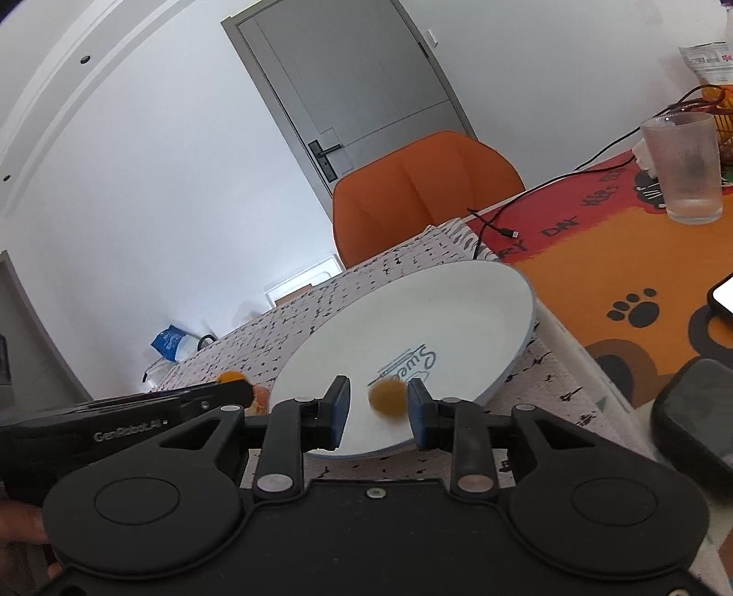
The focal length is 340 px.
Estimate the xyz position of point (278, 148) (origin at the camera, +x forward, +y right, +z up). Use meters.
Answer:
(1.598, -0.510, 0.799)

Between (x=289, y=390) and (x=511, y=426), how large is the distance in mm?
206

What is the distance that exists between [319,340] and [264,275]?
1665 millimetres

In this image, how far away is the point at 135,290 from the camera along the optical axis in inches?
72.90

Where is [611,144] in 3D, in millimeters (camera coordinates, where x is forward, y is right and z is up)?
(632, 582, 393)

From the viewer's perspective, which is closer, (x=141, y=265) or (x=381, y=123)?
(x=381, y=123)

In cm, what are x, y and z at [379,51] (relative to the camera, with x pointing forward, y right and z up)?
(141.5, 1.2, 129.3)

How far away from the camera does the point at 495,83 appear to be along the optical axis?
1052mm

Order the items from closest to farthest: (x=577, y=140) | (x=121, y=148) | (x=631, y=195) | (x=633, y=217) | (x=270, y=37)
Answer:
(x=633, y=217)
(x=631, y=195)
(x=577, y=140)
(x=270, y=37)
(x=121, y=148)

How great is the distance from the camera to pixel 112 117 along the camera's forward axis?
1.405m

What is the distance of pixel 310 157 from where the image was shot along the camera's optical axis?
162.5cm

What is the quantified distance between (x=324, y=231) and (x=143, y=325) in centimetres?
143.1

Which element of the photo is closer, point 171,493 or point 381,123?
point 171,493

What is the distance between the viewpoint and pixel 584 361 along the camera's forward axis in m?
0.168

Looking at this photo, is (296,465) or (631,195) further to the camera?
(631,195)

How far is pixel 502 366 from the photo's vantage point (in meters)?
0.165

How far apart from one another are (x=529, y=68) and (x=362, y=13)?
1.107m

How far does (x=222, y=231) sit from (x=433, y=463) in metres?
1.882

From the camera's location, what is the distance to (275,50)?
1381 mm

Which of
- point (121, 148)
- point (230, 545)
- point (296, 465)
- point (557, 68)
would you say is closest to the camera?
point (230, 545)

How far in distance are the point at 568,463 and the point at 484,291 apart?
0.207 m

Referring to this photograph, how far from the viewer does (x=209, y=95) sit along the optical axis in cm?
144.8

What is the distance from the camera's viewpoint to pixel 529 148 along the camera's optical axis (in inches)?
44.09
